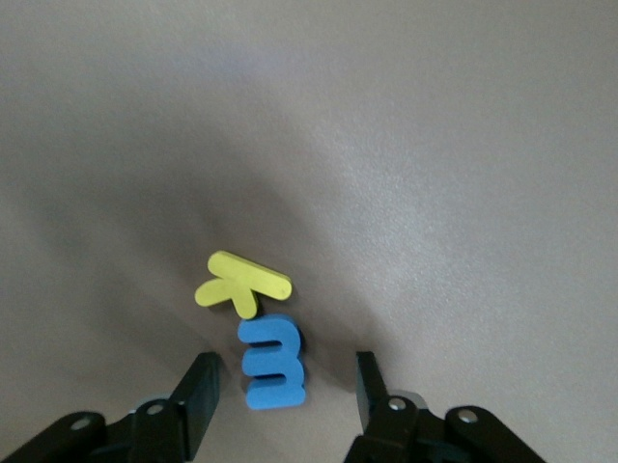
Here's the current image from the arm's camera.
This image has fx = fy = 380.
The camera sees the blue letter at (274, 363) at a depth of 6 in.
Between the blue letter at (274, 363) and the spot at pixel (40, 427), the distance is 4 in.
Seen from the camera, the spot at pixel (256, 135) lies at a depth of 6 in.
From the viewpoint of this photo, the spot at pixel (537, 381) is 6 in away.
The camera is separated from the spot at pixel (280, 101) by 6 in.
